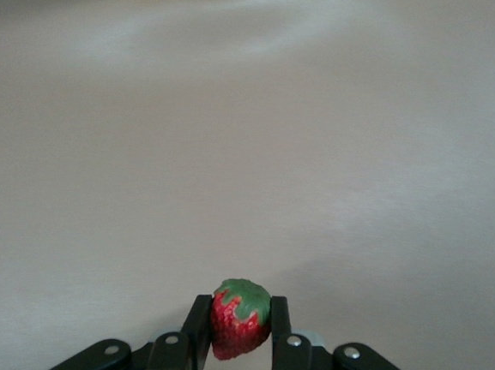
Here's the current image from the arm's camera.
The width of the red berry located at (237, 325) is 2.6 cm.
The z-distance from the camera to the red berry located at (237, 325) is 13.7 cm.
